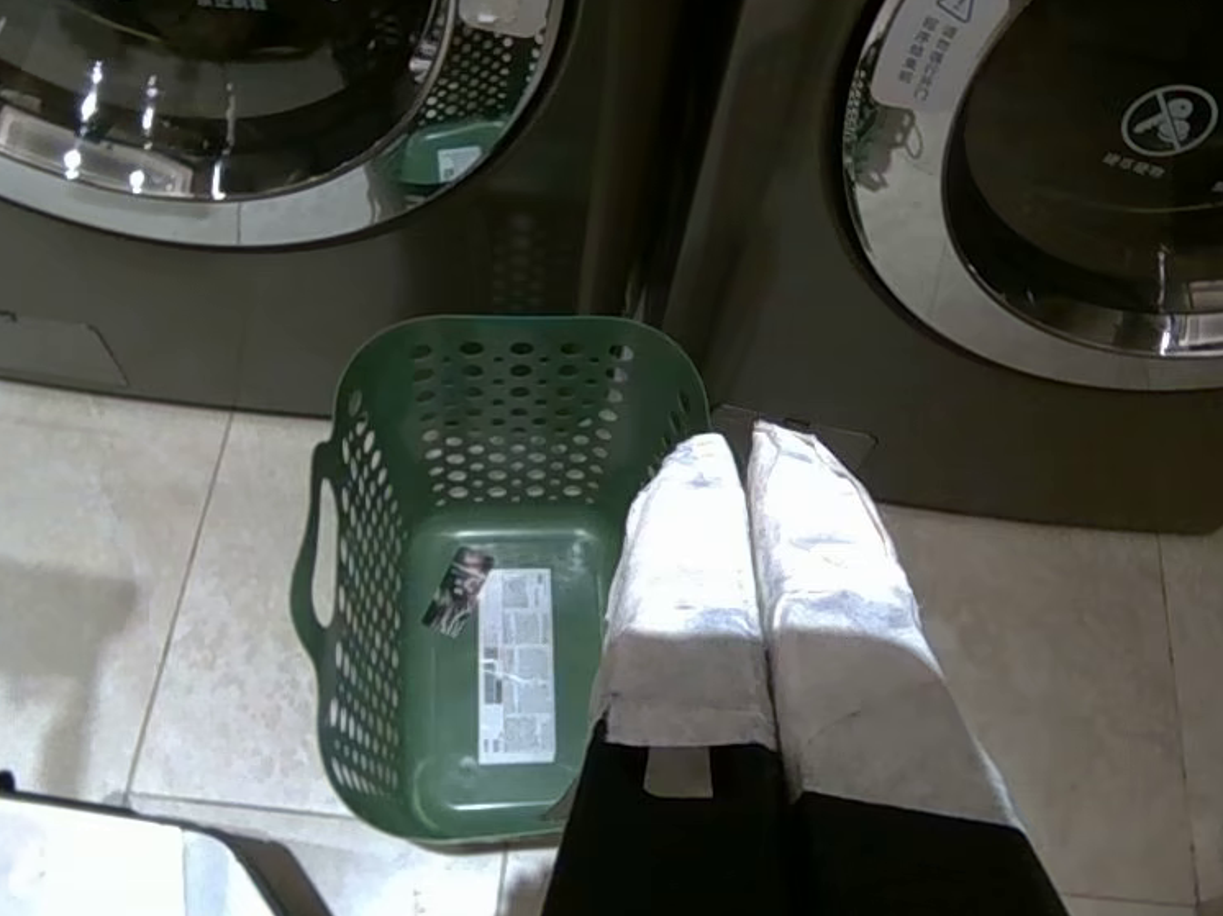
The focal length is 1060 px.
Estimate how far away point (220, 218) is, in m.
0.77
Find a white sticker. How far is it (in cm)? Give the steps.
Pixel: (517, 662)
Edge pixels: (516, 569), (516, 764)
Span in pixels = 764 − 569 = 195 px
Real span ≈ 19.1 cm
Distance = focal length × real span ÷ span in pixels = 1060 × 19.1 ÷ 195 = 103.8 cm
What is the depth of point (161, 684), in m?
0.97
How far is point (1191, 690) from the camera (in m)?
1.10
